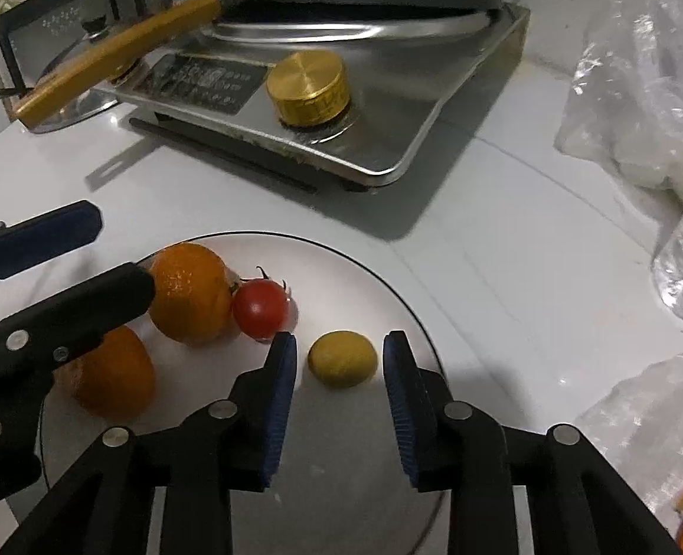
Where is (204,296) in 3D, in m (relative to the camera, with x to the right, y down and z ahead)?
(-0.056, 0.008, 0.141)

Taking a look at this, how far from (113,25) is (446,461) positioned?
628mm

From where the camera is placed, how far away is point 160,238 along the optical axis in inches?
8.51

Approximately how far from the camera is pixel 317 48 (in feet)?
0.670

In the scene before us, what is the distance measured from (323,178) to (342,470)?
178 mm

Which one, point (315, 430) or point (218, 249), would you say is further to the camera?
point (218, 249)

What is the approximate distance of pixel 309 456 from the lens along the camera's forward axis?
13.6cm

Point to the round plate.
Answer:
(404, 326)

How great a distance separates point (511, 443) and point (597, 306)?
0.502 feet

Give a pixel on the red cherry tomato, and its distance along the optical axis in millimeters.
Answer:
[260, 309], 152 millimeters

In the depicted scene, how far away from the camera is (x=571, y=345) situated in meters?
0.164

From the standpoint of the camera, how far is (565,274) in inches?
7.49

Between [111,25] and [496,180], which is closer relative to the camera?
[496,180]

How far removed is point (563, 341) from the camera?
0.166 meters

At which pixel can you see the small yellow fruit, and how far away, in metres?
(343, 358), 0.140 metres

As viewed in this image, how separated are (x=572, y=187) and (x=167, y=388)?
0.299 metres

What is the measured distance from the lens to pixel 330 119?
15.9 centimetres

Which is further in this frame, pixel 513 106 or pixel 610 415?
pixel 513 106

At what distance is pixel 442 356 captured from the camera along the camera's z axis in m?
0.166

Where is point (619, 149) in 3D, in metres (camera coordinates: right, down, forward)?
(0.238, -0.102, 0.228)
